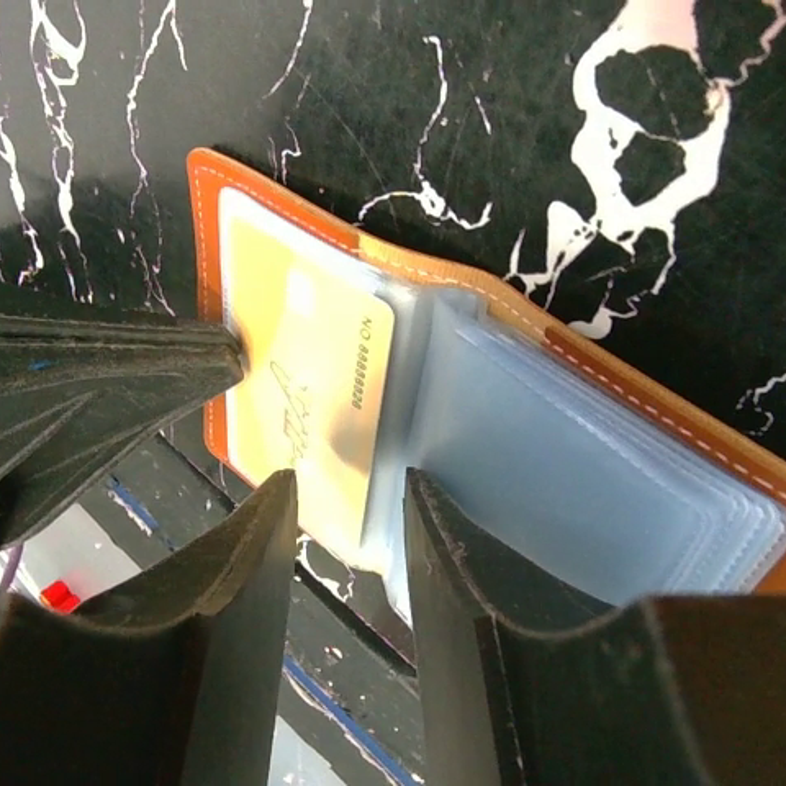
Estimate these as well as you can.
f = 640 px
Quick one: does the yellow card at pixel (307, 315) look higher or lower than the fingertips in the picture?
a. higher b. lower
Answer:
a
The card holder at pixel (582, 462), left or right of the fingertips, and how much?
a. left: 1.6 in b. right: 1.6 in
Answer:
b
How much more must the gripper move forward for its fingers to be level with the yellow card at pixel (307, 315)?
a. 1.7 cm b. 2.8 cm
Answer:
b
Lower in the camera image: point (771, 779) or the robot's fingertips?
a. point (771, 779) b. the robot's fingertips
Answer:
a
